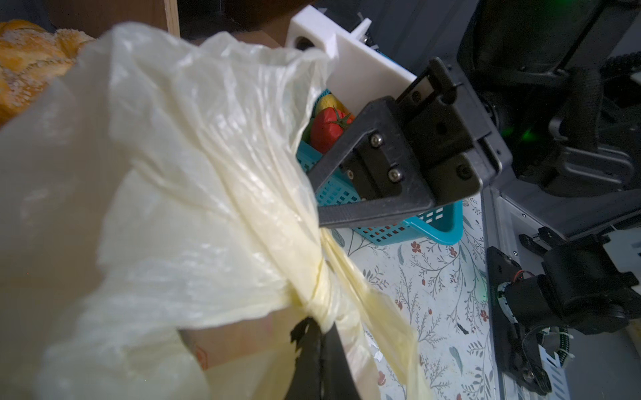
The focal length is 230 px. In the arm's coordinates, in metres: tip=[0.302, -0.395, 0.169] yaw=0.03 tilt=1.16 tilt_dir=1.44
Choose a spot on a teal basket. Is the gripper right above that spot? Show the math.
Teal basket: pixel (419, 225)
Where the gripper would land: (318, 330)
Offset right in the image ≈ 0.128 m
Offset up in the image ≈ 0.103 m
Image right, in the arm's axes = (cos(yaw), sin(yaw)) = (cos(0.03), sin(0.03)) = (1.000, 0.030)
Image up, in the arm's axes = (-sin(yaw), cos(yaw)) = (-0.030, 1.000)
Move = offset right × image right + offset up × image up = 0.128 × (1.000, 0.030) + 0.103 × (-0.030, 1.000) = (0.125, 0.107) m
Target = tip + move = (0.302, -0.395) + (0.125, 0.107) = (0.427, -0.288) m
Length of the move = √(0.125² + 0.107²) = 0.165 m
Lined up (within 0.02 m)? 0.165 ≥ 0.02, so no
